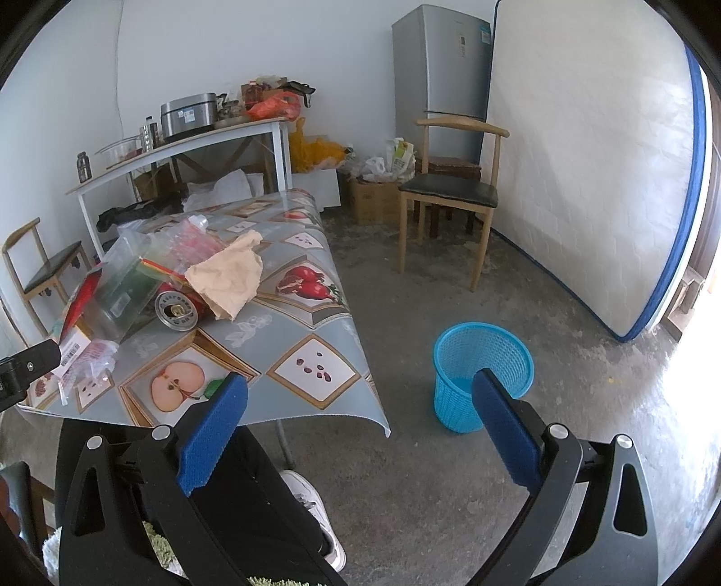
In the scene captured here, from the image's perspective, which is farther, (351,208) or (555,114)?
(351,208)

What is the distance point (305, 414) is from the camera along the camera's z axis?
7.97 inches

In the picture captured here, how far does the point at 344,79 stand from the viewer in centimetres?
178.2

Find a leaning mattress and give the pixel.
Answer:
[595, 180]

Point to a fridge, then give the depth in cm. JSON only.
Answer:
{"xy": [444, 76], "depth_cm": 138.4}

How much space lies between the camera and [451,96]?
148.1 cm

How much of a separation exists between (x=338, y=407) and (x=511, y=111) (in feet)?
6.158

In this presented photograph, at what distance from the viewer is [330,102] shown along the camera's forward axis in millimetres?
1892

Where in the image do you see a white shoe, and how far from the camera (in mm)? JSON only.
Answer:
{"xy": [315, 509], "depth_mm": 444}

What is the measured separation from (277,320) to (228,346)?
63 mm

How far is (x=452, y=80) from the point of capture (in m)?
1.400

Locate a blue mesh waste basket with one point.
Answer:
(459, 358)

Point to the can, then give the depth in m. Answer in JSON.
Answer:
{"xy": [178, 309], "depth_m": 0.278}

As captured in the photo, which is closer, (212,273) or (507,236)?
(212,273)

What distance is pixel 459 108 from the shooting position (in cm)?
154.0

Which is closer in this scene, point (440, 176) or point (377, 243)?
point (440, 176)

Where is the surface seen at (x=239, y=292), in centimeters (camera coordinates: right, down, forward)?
(-14.0, -0.6, 30.7)

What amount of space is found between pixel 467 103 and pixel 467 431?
6.647 ft

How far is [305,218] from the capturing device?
0.592m

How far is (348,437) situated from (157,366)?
1.772 ft

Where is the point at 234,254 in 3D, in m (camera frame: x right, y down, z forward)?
(-0.150, -0.053, 0.311)

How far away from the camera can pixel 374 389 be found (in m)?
0.265
